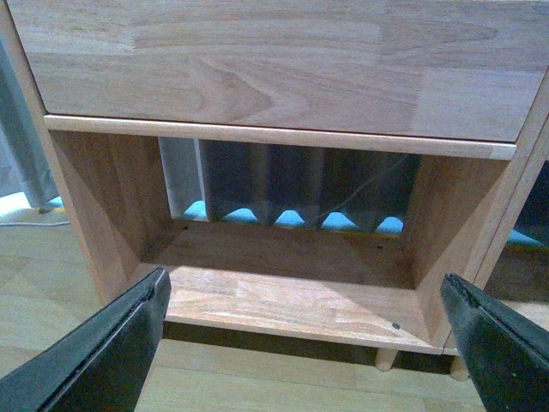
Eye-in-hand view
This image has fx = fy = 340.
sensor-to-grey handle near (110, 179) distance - not in the image
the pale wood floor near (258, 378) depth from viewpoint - 648mm
